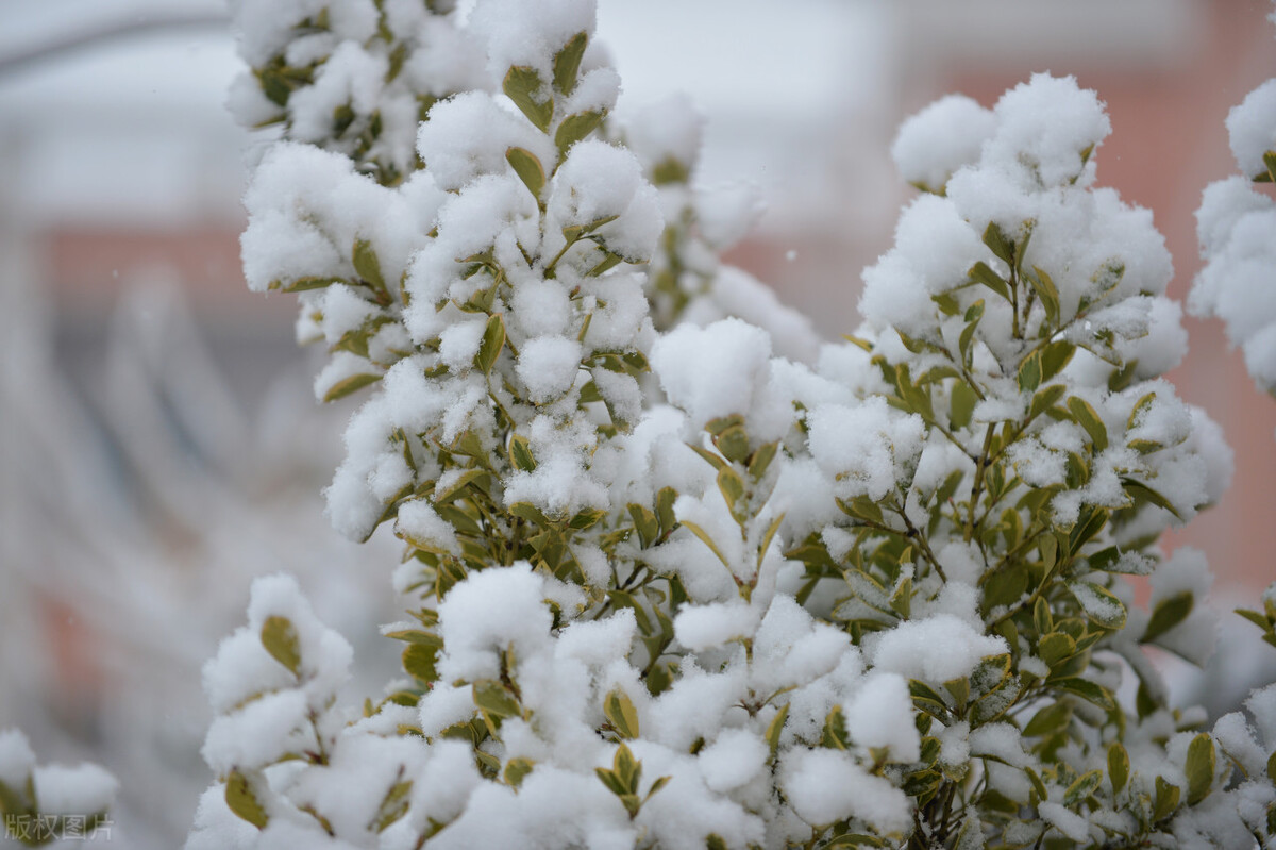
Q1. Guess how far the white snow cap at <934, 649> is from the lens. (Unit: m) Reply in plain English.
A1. Relative to the camera, the white snow cap at <934, 649> sits at a depth of 0.443 metres.

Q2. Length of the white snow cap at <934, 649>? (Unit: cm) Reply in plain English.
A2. The length of the white snow cap at <934, 649> is about 5.7 centimetres.

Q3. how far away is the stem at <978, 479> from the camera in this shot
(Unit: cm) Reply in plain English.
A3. Looking through the camera, the stem at <978, 479> is about 49.3 centimetres away.

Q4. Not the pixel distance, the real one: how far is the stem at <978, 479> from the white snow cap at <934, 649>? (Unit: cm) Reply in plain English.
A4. The straight-line distance between the stem at <978, 479> and the white snow cap at <934, 649> is 9.0 centimetres.

